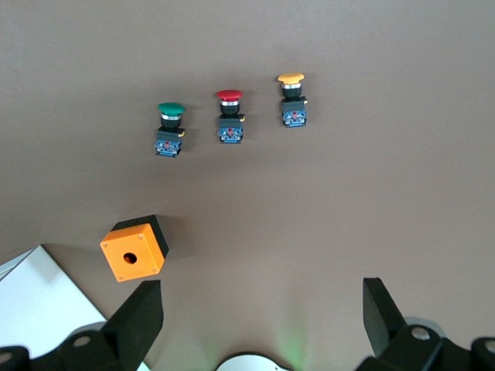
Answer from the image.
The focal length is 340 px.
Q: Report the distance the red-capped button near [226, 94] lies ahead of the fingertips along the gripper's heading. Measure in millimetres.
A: 355
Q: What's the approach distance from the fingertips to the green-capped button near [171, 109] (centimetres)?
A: 35.7
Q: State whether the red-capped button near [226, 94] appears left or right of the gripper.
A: left
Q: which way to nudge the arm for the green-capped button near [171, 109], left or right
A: left
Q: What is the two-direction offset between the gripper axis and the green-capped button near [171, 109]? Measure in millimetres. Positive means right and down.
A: [-153, -94]
